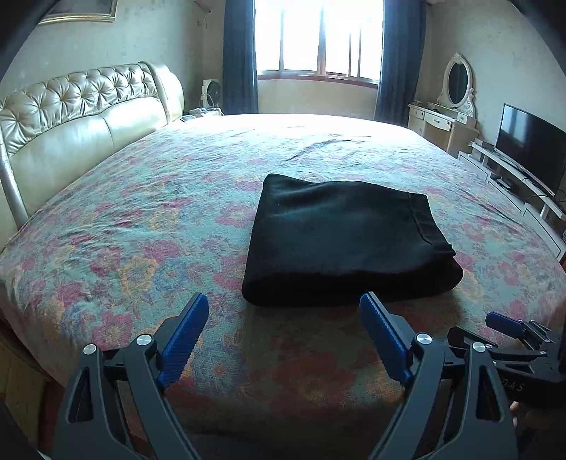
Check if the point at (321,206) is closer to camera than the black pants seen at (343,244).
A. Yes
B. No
B
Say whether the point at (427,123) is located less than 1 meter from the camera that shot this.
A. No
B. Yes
A
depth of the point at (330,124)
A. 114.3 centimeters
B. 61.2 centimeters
A
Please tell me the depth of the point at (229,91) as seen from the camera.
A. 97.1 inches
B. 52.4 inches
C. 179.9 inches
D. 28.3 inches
A
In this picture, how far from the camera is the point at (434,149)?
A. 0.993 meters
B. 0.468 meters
A
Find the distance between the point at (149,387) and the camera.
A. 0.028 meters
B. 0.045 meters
B
